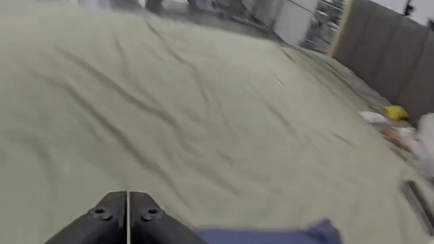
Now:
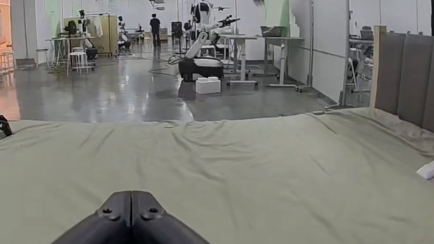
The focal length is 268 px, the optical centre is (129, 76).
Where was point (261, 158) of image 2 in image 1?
[227, 59]
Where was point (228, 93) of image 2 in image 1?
[193, 16]
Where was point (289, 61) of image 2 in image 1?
[258, 1]
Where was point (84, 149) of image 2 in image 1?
[63, 23]
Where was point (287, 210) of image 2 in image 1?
[250, 100]
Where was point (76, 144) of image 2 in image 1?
[55, 18]
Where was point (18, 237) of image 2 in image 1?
[2, 84]
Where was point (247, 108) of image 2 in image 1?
hidden
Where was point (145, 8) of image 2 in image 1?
out of view
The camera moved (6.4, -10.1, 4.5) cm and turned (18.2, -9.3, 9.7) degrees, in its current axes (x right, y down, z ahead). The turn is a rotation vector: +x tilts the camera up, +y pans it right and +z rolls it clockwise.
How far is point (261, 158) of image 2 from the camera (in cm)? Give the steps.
Same point in image 1: (227, 59)
Lens distortion: too large to triangulate
Estimated depth ≈ 67.4 cm
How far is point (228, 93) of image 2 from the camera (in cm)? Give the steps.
Same point in image 1: (193, 16)
Lens distortion: small
Corrected for the turn = (193, 16) rotated by (-18.2, 9.3, -9.7) degrees = (235, 87)
Shift in x = 235 − 228 = 7 px, too small to triangulate
Estimated depth ≈ 339.1 cm
